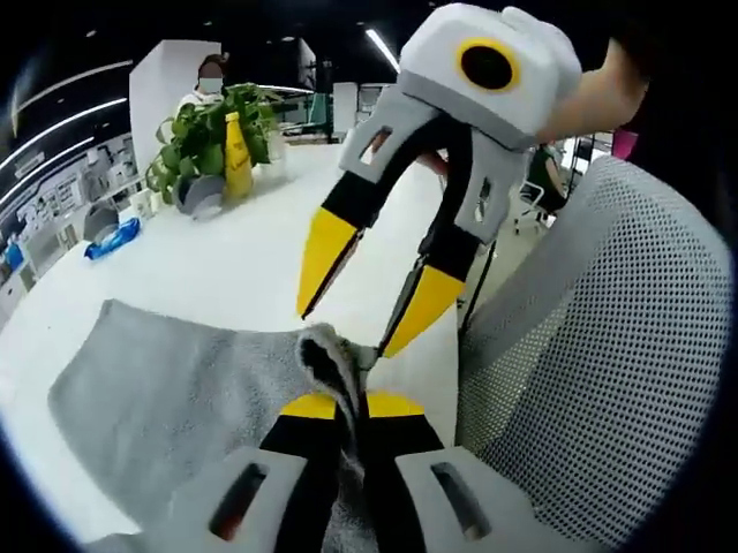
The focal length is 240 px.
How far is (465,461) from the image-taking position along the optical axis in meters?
0.049

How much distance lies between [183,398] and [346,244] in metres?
0.166

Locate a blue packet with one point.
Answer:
(112, 236)

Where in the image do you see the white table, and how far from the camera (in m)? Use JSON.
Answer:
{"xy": [232, 265], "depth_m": 0.280}

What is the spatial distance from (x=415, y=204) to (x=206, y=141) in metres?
0.481

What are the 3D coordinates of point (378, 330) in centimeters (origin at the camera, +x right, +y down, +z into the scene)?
(1.6, 4.2, 20.3)

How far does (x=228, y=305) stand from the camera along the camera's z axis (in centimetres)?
22.2

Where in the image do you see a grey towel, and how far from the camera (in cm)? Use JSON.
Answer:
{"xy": [172, 379], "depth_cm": 14.2}

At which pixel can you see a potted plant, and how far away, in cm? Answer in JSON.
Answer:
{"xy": [201, 127], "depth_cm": 37.6}

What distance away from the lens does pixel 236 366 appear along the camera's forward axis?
156 millimetres

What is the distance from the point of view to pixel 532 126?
75 mm

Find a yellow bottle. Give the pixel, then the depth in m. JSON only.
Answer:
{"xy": [236, 145], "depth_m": 0.432}

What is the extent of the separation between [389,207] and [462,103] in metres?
0.351

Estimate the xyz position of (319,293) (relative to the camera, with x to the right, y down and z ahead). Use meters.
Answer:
(-0.019, 0.006, 0.115)

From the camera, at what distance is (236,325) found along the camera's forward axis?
20.1 cm

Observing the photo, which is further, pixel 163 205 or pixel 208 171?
pixel 163 205

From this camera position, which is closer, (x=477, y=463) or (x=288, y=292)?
(x=477, y=463)

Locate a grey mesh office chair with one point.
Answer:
[601,379]

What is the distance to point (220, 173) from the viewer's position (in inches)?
16.78

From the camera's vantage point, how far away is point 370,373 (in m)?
0.168

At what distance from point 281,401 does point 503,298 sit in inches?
7.19

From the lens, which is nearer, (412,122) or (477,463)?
(477,463)

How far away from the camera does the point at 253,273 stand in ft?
0.871
